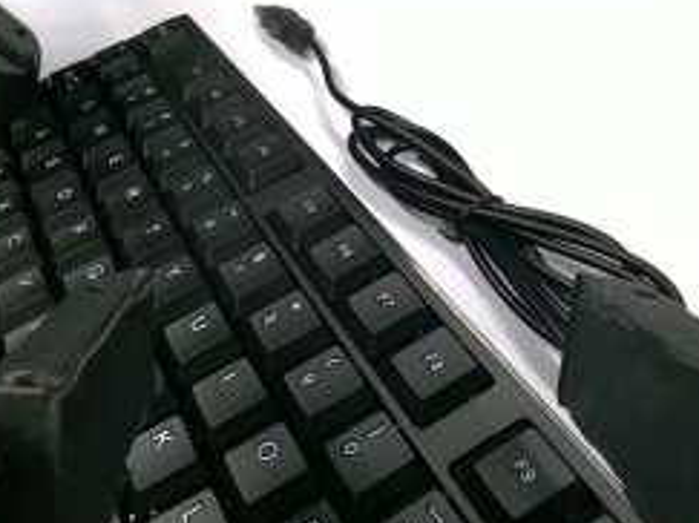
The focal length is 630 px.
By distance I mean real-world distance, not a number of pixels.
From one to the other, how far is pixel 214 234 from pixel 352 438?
0.231 feet

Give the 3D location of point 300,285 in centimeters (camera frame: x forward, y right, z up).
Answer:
(15.6, -1.2, -0.6)

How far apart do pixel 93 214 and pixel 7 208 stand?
0.033m

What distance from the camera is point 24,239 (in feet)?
0.586

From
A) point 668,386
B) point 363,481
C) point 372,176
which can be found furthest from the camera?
point 372,176

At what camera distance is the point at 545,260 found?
173 mm

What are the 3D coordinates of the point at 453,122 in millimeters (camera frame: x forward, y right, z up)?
(220, 35, 48)

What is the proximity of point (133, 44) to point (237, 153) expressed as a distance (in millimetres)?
96

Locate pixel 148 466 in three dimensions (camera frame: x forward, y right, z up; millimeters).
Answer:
(128, -42, -43)

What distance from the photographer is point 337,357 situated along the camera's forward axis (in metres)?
0.139

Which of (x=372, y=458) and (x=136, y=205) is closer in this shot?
(x=372, y=458)

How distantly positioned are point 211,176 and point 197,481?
9.1 cm

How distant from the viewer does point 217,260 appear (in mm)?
165

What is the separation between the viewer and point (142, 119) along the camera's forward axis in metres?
0.207

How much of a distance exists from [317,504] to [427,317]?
1.89 inches

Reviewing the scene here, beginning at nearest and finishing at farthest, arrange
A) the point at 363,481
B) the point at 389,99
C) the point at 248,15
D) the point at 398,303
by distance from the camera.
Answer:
the point at 363,481, the point at 398,303, the point at 389,99, the point at 248,15

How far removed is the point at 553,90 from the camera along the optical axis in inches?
8.83

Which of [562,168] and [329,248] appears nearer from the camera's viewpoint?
[329,248]

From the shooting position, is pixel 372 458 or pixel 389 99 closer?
pixel 372 458

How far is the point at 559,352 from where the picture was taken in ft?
0.517

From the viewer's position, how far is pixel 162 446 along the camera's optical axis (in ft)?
0.430

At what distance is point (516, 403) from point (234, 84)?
0.144 meters

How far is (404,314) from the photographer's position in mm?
143
